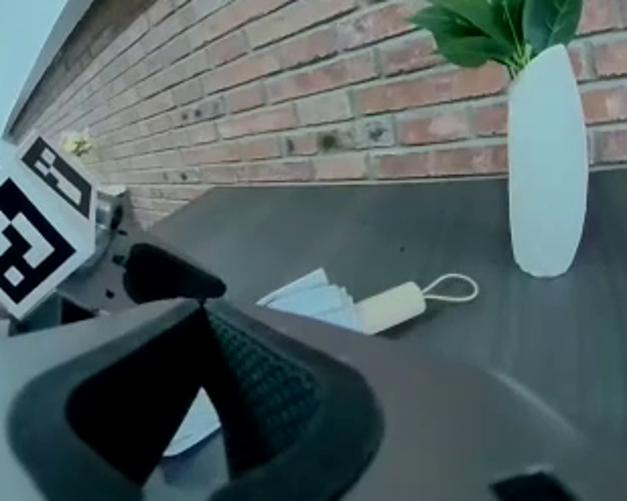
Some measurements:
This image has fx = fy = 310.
> Which has more distance from the camera: the spot at pixel <104, 51> or the spot at pixel <134, 203>? Reply in plain English.
The spot at pixel <134, 203> is farther.
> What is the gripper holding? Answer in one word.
Nothing
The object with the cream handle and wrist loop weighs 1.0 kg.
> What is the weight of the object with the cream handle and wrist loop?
1.0 kg
> Compute the depth of the spot at pixel <252, 122> in camera coordinates. [centimetres] Reply in plain English.
It's roughly 63.3 cm from the lens.
> the spot at pixel <386, 301> further than 20 cm from cam
Reply YES or NO.
YES
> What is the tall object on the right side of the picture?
It is a white vase with green leaves in it.
> As seen in the photo, which lies farther from the camera: the umbrella at <337, 297> or the spot at pixel <388, 335>? Reply in plain English.
The spot at pixel <388, 335> is the more distant one.
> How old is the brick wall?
Can't tell from the photo.
